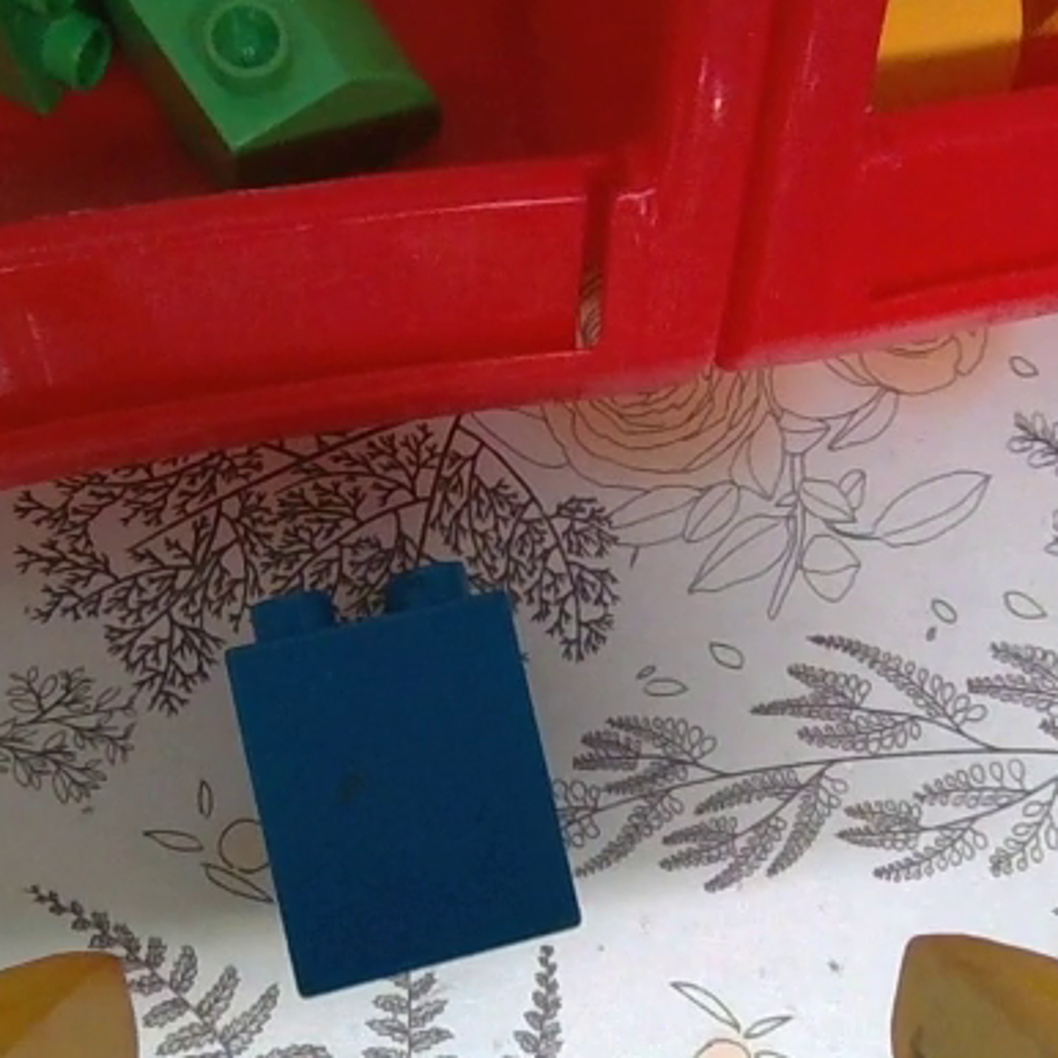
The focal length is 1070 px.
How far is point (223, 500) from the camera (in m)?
0.147
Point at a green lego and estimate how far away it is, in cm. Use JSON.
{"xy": [261, 50], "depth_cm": 11.9}
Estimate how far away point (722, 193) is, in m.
0.109
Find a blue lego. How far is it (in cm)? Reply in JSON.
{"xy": [390, 735], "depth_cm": 11.6}
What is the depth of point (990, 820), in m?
0.158
